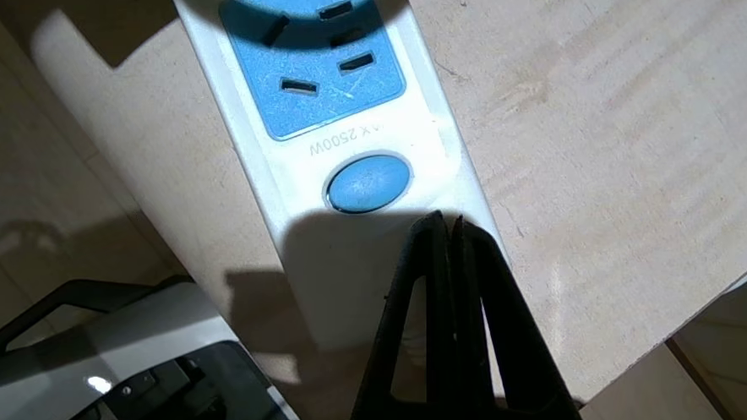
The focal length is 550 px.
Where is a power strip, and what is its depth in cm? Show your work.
Pixel: (330, 197)
Edges: (239, 156), (436, 75)
Apparent size = √((436 - 239)² + (156 - 75)²) = 213 px
Actual size ≈ 5.1 cm
Depth = focal length × actual size / apparent size = 550 × 5.1 / 213 = 13.2 cm
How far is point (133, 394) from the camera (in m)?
0.654
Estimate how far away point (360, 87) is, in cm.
13.0
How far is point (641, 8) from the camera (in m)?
0.175
